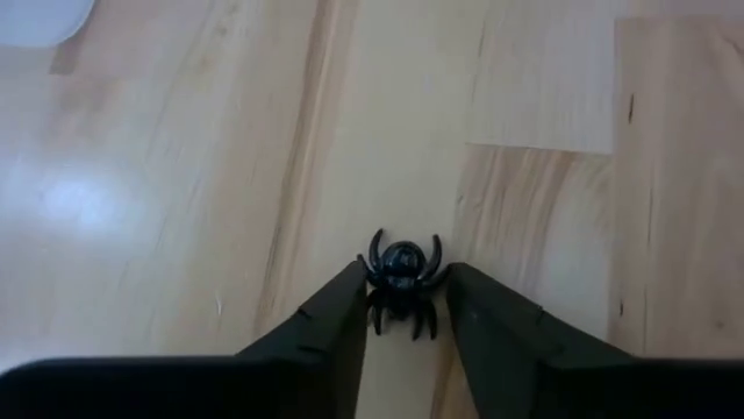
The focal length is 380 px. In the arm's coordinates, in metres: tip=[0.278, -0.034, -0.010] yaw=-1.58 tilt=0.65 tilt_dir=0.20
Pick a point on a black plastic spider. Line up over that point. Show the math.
Black plastic spider: pixel (400, 279)
Spot straight below the gripper: (410, 278)
Error right in the picture ≈ -0.003 m
Error up in the picture ≈ 0.000 m
Picture right, in the arm's axes = (cos(yaw), sin(yaw)) = (cos(-1.58), sin(-1.58)) = (-0.009, -1.000)
Picture up, in the arm's axes = (-sin(yaw), cos(yaw)) = (1.000, -0.009)
Move = error right × picture right + error up × picture up = -0.003 × (-0.009, -1.000) + 0.000 × (1.000, -0.009) = (0.000, 0.003) m
Target = tip + move = (0.278, -0.034) + (0.000, 0.003) = (0.278, -0.031) m
Length of the move = √(0.000² + 0.003²) = 0.003 m
Lined up to begin with (within 0.02 m)? 0.003 < 0.02, so yes
